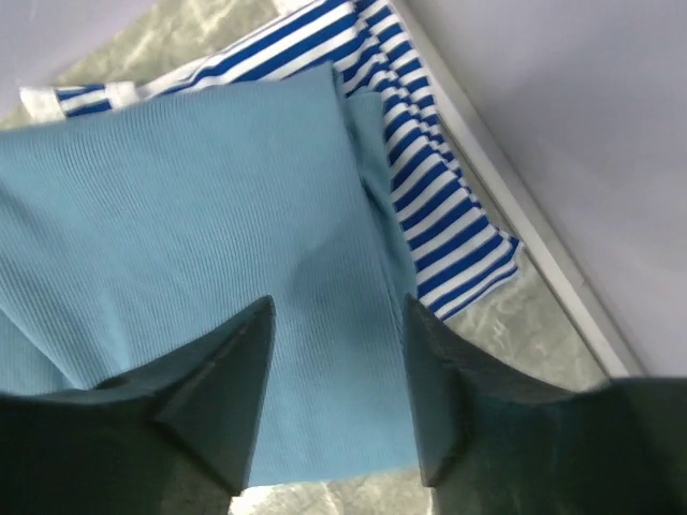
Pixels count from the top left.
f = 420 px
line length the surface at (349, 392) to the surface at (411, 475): 0.094 metres
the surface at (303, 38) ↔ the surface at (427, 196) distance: 0.086 metres
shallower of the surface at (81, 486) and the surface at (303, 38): The surface at (81, 486)
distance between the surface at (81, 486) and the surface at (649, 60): 0.164 metres
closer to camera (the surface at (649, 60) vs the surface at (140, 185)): The surface at (649, 60)
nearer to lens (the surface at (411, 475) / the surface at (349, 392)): The surface at (349, 392)
